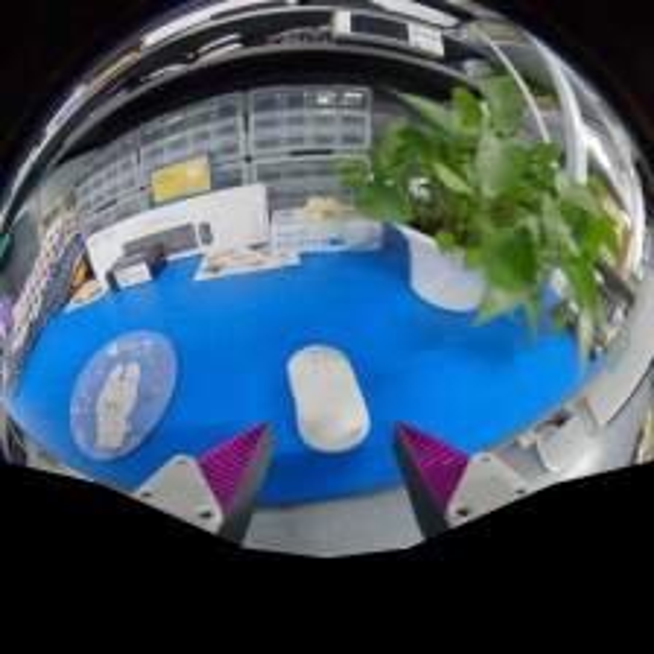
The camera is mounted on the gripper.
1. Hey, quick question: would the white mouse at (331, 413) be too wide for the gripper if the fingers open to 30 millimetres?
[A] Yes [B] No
A
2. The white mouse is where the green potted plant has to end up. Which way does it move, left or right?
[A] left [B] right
A
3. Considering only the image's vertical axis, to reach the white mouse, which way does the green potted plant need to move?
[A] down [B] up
A
